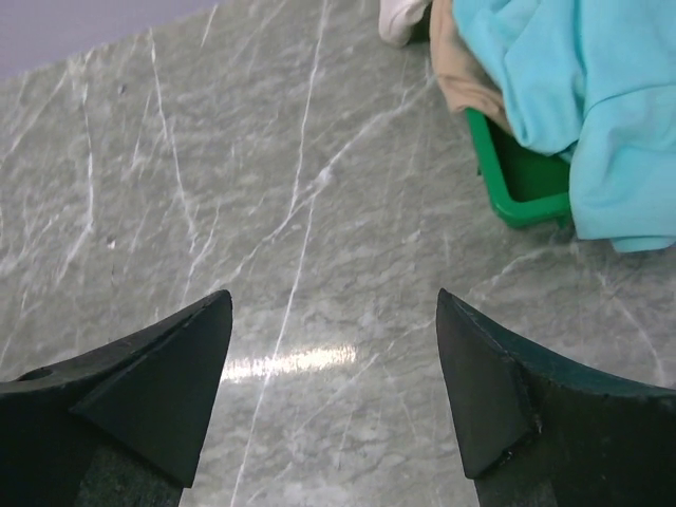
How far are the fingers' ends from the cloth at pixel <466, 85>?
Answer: Around 8.7 in.
